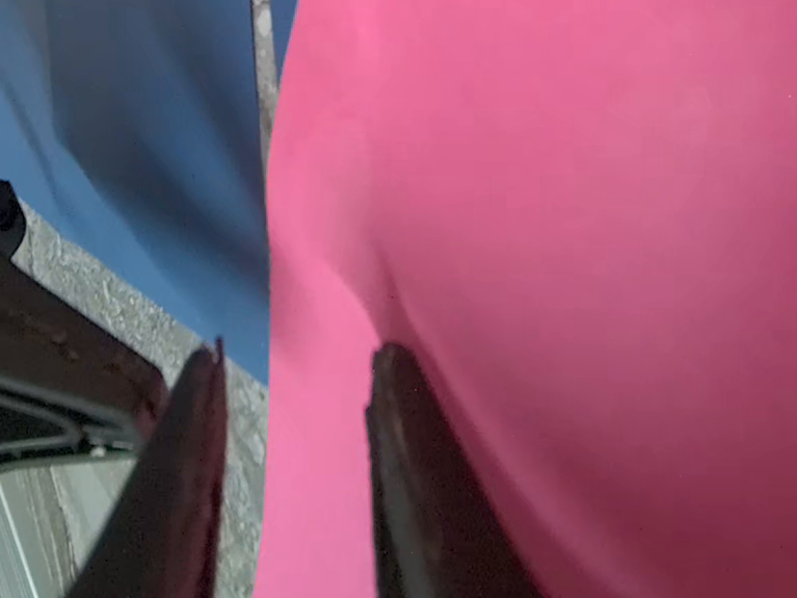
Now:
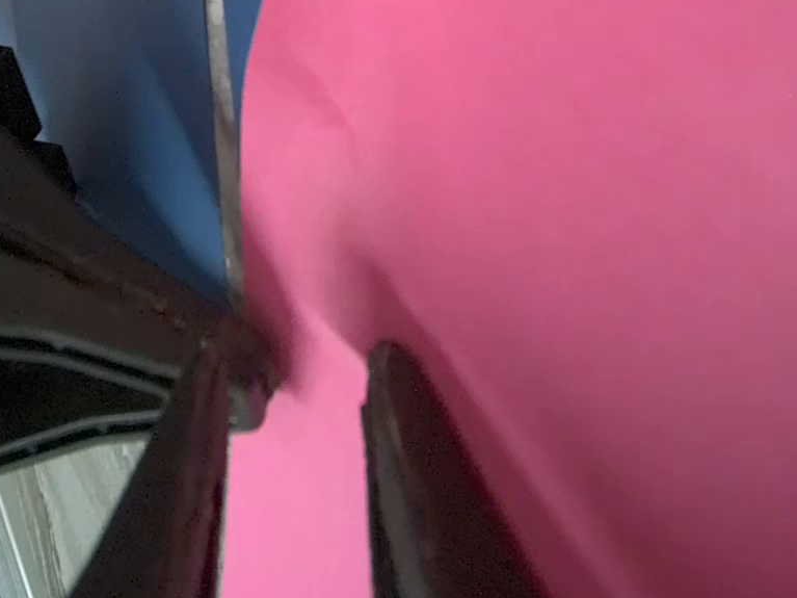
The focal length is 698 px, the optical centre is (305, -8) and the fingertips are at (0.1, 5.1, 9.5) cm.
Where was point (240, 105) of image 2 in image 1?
[276, 111]
